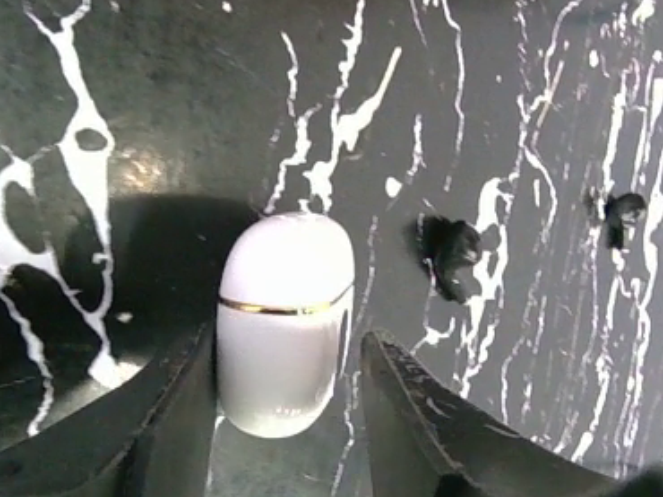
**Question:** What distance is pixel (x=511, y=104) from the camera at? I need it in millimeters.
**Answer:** 249 millimeters

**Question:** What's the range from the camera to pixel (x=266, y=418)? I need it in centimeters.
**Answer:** 13.6 centimeters

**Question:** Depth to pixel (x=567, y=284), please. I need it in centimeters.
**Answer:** 31.0 centimeters

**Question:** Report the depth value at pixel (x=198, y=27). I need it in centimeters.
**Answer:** 14.8 centimeters

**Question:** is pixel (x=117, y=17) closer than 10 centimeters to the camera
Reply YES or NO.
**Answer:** NO

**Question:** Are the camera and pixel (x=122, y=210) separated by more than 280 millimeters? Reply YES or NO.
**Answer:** NO

